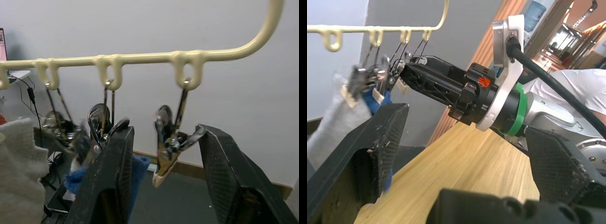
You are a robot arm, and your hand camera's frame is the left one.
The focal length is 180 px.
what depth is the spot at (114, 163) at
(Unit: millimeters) 67 mm
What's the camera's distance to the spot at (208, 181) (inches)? 3.4 in
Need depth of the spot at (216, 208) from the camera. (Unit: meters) 0.077 m
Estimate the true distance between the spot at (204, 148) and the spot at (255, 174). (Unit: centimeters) 3.1 cm
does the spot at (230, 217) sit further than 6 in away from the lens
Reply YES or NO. NO
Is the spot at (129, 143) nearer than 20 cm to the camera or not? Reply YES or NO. YES
